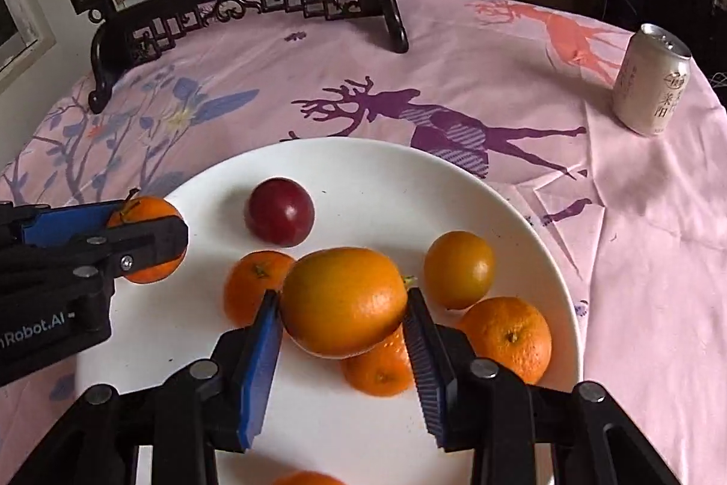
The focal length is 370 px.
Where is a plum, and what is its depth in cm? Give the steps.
Pixel: (279, 212)
Edges: (247, 200), (313, 223)
Apparent size = sqrt((313 - 247)^2 + (223 - 200)^2) = 70 px
Physical size: about 3.9 cm
Distance from the camera = focal length * physical size / apparent size = 370 * 3.9 / 70 = 20.6 cm
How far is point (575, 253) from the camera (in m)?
0.19
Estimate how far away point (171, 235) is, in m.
0.14
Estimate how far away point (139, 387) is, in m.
0.16
